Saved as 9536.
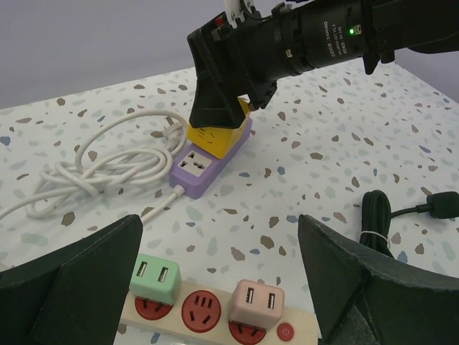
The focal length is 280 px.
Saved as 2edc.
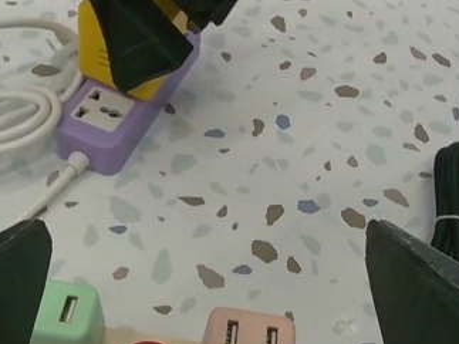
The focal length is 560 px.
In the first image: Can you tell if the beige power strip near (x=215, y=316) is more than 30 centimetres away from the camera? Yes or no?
no
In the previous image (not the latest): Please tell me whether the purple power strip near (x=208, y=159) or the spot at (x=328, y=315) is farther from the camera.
the purple power strip near (x=208, y=159)
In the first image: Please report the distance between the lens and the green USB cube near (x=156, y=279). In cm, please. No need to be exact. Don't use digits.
twenty-two centimetres
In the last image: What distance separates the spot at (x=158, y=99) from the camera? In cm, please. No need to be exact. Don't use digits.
forty-one centimetres
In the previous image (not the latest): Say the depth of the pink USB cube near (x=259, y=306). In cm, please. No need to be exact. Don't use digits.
twenty-two centimetres
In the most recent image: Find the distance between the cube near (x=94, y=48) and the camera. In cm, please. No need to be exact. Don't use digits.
thirty-seven centimetres
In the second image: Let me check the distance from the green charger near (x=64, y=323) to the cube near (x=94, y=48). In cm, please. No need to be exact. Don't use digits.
twenty centimetres
